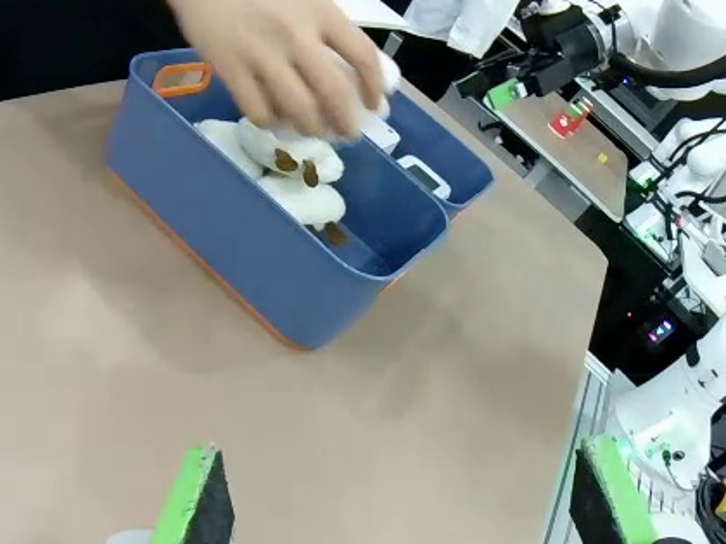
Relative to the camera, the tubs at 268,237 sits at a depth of 0.44 metres.
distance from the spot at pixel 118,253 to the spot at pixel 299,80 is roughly 0.19 metres
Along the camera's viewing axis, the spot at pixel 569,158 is 1.95 metres out.
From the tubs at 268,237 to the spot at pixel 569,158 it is 1.71 metres.
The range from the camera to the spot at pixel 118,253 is 0.45 metres.
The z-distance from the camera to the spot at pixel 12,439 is 0.30 metres.
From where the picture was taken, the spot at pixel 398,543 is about 0.40 metres away.
